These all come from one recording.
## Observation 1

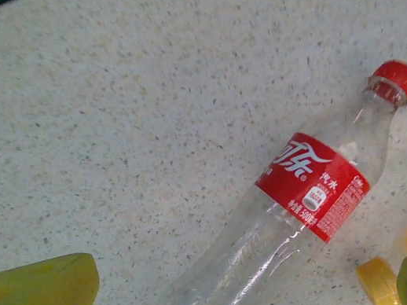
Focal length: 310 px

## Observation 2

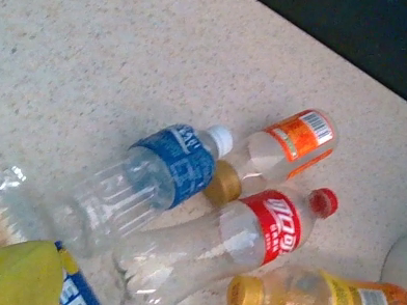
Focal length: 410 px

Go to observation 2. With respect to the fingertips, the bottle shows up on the right side of the frame.
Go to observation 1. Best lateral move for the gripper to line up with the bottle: right.
